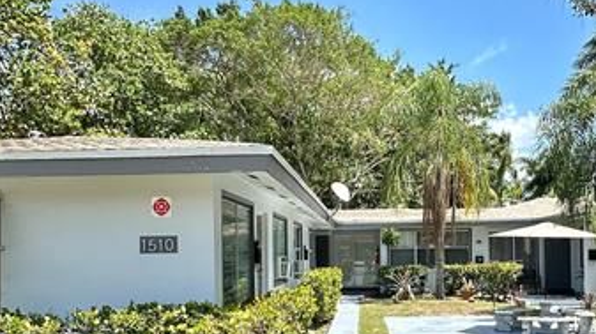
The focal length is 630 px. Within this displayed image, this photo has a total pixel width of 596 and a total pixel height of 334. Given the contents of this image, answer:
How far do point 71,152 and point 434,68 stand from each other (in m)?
19.8

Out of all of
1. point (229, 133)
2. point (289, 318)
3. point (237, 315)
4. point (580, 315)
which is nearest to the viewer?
point (237, 315)

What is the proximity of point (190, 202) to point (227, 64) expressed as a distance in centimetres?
2282

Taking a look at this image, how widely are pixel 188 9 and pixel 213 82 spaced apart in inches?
402

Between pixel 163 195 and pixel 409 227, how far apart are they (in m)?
21.9

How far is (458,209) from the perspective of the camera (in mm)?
26516

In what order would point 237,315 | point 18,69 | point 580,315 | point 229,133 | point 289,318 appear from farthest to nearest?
point 229,133 → point 18,69 → point 580,315 → point 289,318 → point 237,315

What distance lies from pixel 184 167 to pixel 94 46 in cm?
2112

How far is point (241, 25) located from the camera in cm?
3124

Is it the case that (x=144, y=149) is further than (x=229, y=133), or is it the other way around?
(x=229, y=133)

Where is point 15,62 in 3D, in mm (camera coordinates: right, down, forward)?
(-10359, -3717, 24409)

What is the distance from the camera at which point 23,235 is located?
9.73 metres

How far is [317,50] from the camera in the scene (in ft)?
100

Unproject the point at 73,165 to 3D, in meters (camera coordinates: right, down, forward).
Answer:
(-3.08, 0.01, 8.93)

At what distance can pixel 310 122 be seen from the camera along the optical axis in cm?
3150

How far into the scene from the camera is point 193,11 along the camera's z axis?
40471mm

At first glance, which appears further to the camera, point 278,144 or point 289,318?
point 278,144

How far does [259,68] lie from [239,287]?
1990 cm

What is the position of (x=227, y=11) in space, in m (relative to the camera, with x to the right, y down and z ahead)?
(-3.77, -8.31, 36.01)

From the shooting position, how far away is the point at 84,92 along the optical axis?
2552cm

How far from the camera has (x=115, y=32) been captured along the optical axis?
29.2m

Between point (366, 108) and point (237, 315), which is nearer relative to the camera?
point (237, 315)

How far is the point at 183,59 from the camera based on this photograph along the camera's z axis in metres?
32.8
